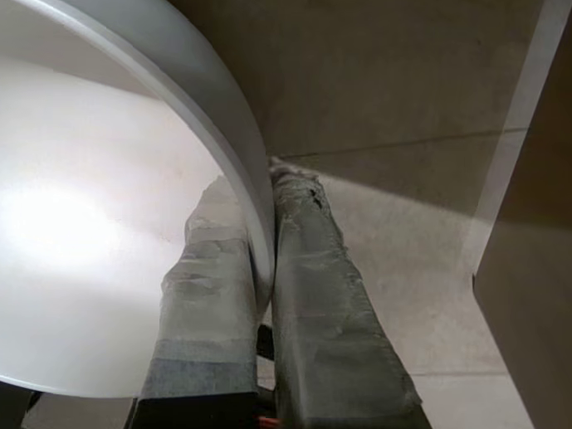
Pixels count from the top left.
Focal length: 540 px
Give the depth of the point at (437, 216) relative to the camera.

27.0 in.

Is the camera closer to the point at (318, 72) than to the point at (259, 251)?

Nope.

How far does the floor at (386, 245) lie from the point of view of this shot?

27.6 in.

How far is the point at (259, 251) from the floor at (386, 245)?

23.8 in.

How far does the point at (567, 329) lie from the point of view of this shot?

18.3 in.

If I'm looking through this camera, how far away is the point at (508, 143)?

25.6 in.

Could you work out the distance between the point at (567, 329) and the point at (513, 124)?

10.5 in.

